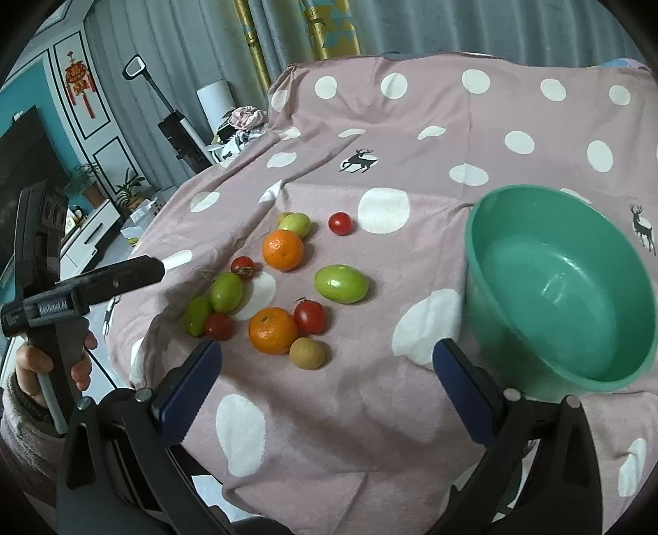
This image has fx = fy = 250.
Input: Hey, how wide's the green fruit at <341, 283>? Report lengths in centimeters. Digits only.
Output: 3.5
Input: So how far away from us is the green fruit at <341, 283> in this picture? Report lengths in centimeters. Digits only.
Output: 22.5
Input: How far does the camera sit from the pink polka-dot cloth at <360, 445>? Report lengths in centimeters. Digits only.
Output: 12.8
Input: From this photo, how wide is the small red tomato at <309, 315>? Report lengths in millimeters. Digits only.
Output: 30
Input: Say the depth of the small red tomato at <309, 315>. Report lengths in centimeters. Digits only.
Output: 21.9
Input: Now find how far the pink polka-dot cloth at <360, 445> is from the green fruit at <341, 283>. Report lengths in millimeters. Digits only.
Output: 137
